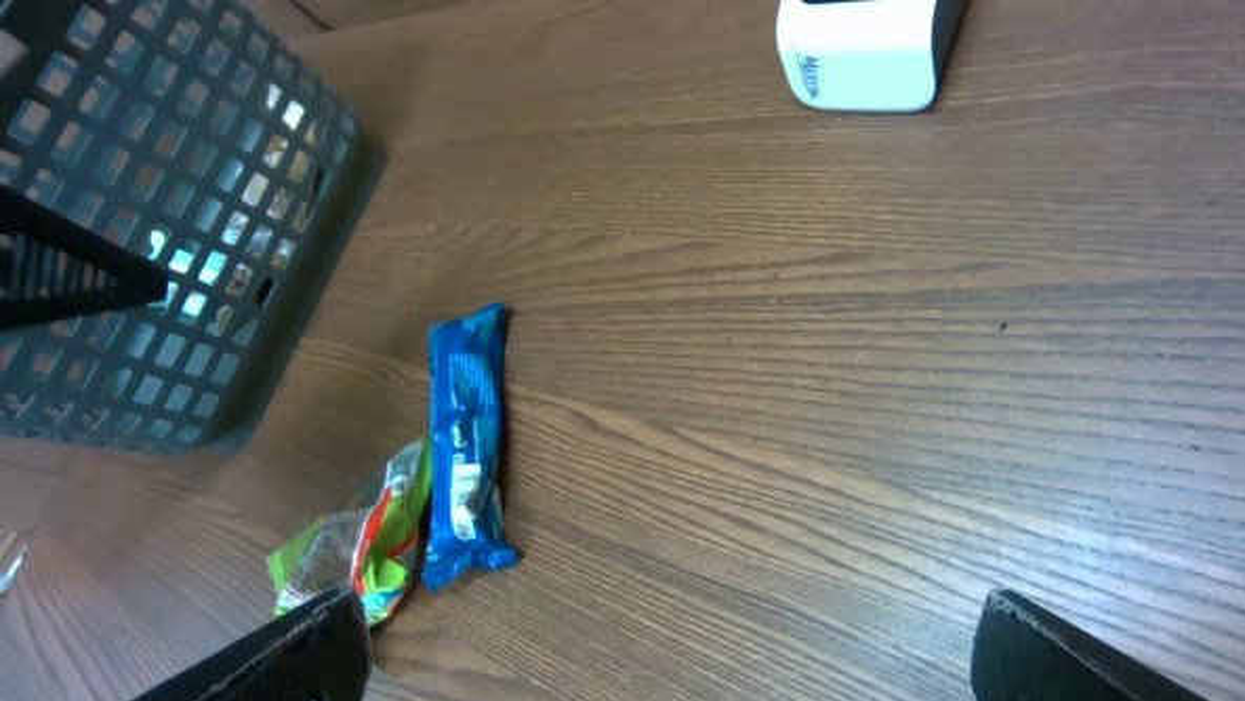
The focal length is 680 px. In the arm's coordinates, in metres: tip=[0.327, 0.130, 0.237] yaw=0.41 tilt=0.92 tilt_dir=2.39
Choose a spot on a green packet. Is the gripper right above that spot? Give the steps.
Green packet: at (352, 550)
Spot straight below the gripper: (925, 646)
Offset right in the picture: about -0.319 m
Offset up in the picture: about 0.053 m
Picture right, in the arm's axes = (cos(yaw), sin(yaw)) = (cos(0.41), sin(0.41)) = (0.917, 0.399)
Picture up, in the arm's axes = (-sin(yaw), cos(yaw)) = (-0.399, 0.917)
Move = offset right * picture right + offset up * picture up = -0.319 * (0.917, 0.399) + 0.053 * (-0.399, 0.917) = (-0.314, -0.079) m
New position = tip + move = (0.327, 0.130) + (-0.314, -0.079) = (0.013, 0.051) m
Distance to move = sqrt((-0.314)^2 + (-0.079)^2) = 0.324 m
Lined up (within 0.02 m)? 0.324 >= 0.02, so no
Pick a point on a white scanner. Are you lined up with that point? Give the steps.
White scanner: at (863, 45)
Spot straight below the gripper: (925, 646)
Offset right in the picture: about 0.014 m (measured parallel to the ground, though from here the point appears left of the landing spot)
Offset up in the picture: about 0.298 m
Picture right, in the arm's axes = (cos(yaw), sin(yaw)) = (cos(0.41), sin(0.41)) = (0.917, 0.399)
Picture up, in the arm's axes = (-sin(yaw), cos(yaw)) = (-0.399, 0.917)
Move = offset right * picture right + offset up * picture up = 0.014 * (0.917, 0.399) + 0.298 * (-0.399, 0.917) = (-0.106, 0.279) m
New position = tip + move = (0.327, 0.130) + (-0.106, 0.279) = (0.221, 0.409) m
Distance to move = sqrt((-0.106)^2 + 0.279^2) = 0.298 m
Lined up (within 0.02 m)? 0.298 >= 0.02, so no
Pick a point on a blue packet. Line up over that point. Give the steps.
Blue packet: at (470, 546)
Spot straight below the gripper: (925, 646)
Offset right in the picture: about -0.248 m
Offset up in the picture: about 0.054 m
Picture right, in the arm's axes = (cos(yaw), sin(yaw)) = (cos(0.41), sin(0.41)) = (0.917, 0.399)
Picture up, in the arm's axes = (-sin(yaw), cos(yaw)) = (-0.399, 0.917)
Move = offset right * picture right + offset up * picture up = -0.248 * (0.917, 0.399) + 0.054 * (-0.399, 0.917) = (-0.249, -0.049) m
New position = tip + move = (0.327, 0.130) + (-0.249, -0.049) = (0.078, 0.081) m
Distance to move = sqrt((-0.249)^2 + (-0.049)^2) = 0.254 m
Lined up already (within 0.02 m)? 0.254 >= 0.02, so no
